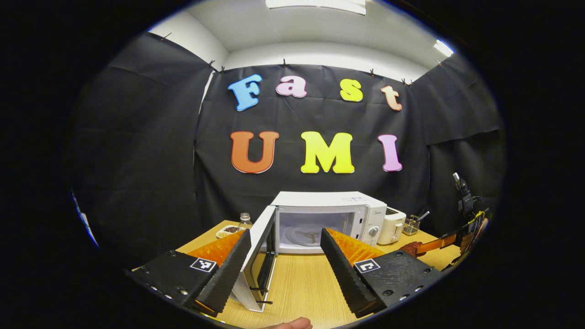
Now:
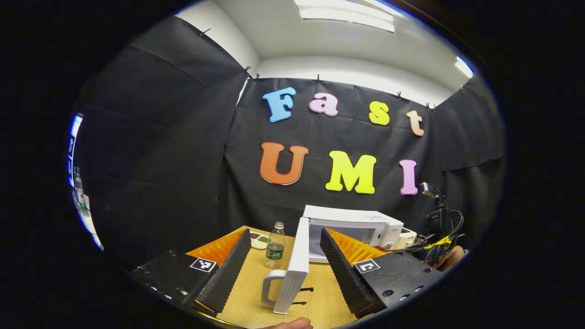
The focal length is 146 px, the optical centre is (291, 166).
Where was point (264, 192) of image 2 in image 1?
[239, 183]
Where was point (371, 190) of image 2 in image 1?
[350, 169]
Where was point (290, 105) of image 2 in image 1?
[257, 92]
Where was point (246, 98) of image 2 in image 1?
[212, 91]
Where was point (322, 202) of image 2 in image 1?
[300, 186]
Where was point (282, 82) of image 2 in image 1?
[247, 70]
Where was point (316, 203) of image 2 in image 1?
[293, 188]
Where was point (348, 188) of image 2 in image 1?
[325, 169]
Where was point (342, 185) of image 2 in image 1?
[318, 166]
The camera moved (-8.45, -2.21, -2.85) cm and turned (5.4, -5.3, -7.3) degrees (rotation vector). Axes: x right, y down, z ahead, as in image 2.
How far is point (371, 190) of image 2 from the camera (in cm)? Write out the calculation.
Same point in image 1: (350, 169)
Lens distortion: too large to triangulate
Depth ≈ 84.0 cm
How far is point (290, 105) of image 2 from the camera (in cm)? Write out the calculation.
Same point in image 1: (257, 92)
Lens distortion: too large to triangulate
Depth ≈ 99.0 cm
